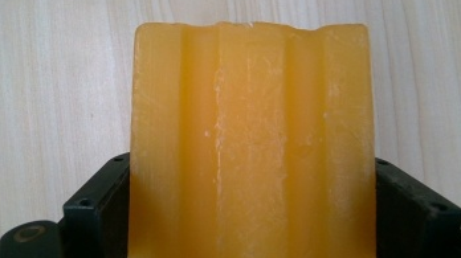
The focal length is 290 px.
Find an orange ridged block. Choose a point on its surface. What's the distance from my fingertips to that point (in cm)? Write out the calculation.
Where the fingertips would meet: pixel (239, 168), depth ~ 11.2 cm
Orange ridged block: pixel (252, 140), depth ~ 7.7 cm
Ahead = object depth - fingertip depth = 7.7 - 11.2 = -3.5 cm
Right of the fingertips ~ 0.1 cm
Down from the fingertips ~ -1.0 cm
Distance = sqrt(ahead**2 + right**2 + down**2) = sqrt((-3.5)**2 + 0.1**2 + (-1.0)**2) = 3.6 cm
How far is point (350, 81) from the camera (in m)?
0.08
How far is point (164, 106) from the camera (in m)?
0.08
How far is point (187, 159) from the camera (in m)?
0.08
